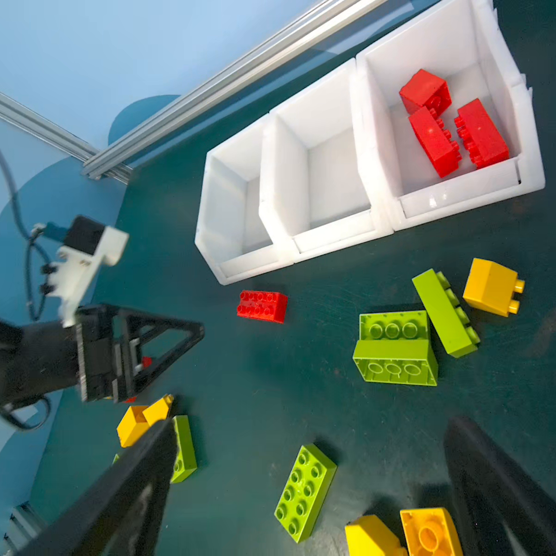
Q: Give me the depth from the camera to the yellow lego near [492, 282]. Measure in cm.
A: 24.1 cm, roughly.
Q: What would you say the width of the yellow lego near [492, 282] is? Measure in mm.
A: Roughly 34 mm.
